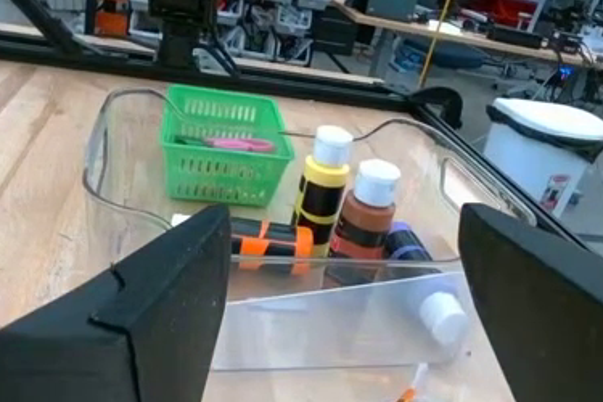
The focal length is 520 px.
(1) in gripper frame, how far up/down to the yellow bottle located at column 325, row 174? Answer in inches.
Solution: 4.1 in down.
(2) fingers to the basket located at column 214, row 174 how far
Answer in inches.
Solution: 13.2 in.
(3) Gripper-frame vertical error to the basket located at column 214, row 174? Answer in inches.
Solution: 5.1 in down.
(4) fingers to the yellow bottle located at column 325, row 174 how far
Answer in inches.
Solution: 10.5 in.
